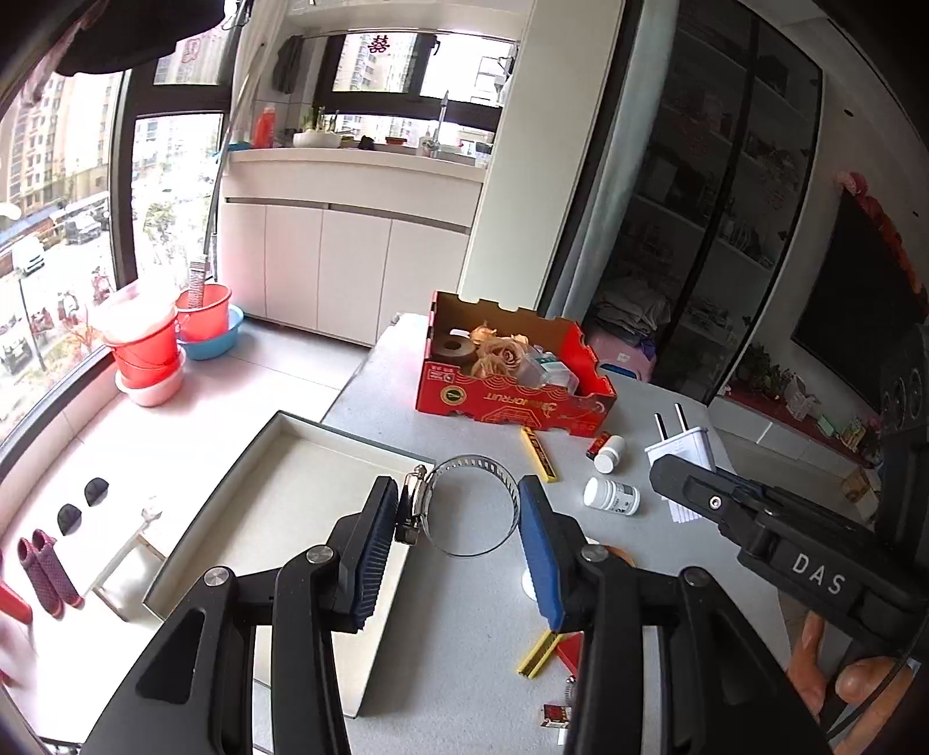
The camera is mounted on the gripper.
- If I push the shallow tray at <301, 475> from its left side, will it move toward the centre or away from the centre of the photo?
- toward the centre
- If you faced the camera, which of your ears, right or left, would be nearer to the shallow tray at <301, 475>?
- right
